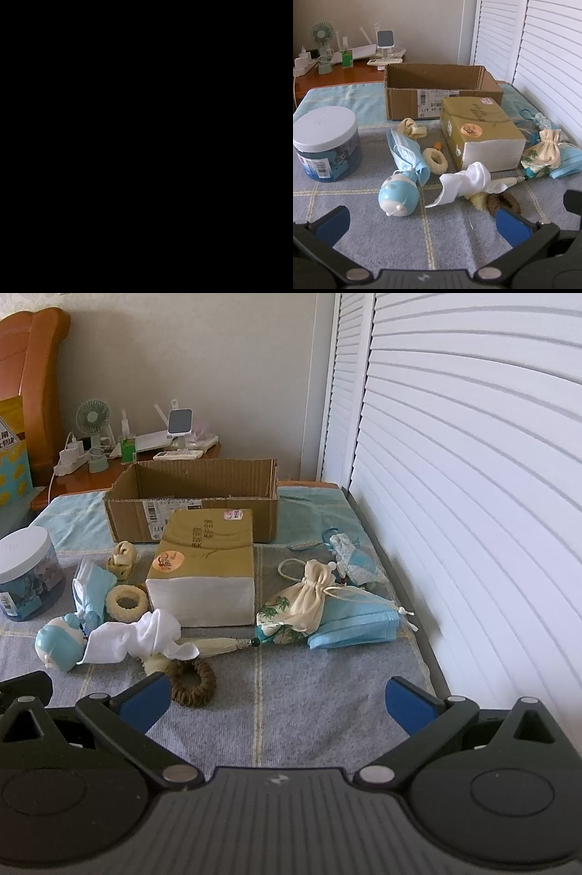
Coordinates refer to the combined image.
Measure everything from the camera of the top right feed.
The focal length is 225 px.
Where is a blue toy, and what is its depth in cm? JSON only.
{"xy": [399, 196], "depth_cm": 23.7}
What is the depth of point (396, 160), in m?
0.29
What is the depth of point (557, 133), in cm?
29.9
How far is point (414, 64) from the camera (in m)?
0.48
